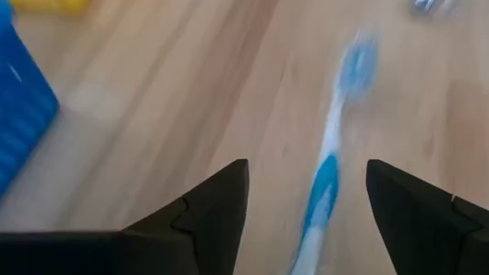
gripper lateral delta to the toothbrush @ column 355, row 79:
Right 1.2 in
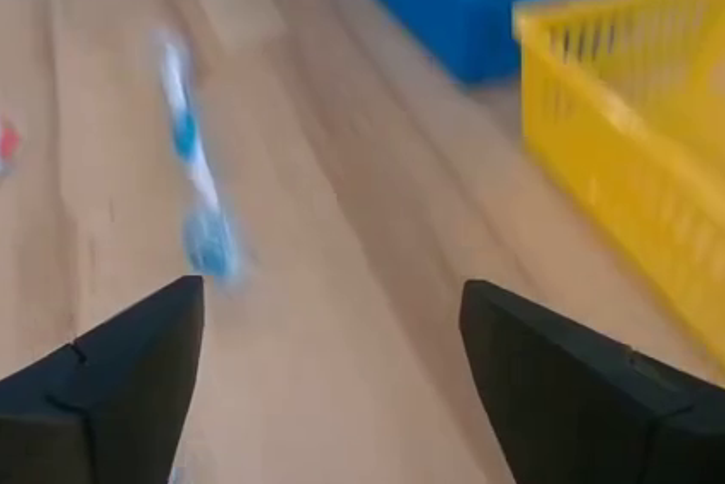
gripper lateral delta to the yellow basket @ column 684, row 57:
Right 6.3 in
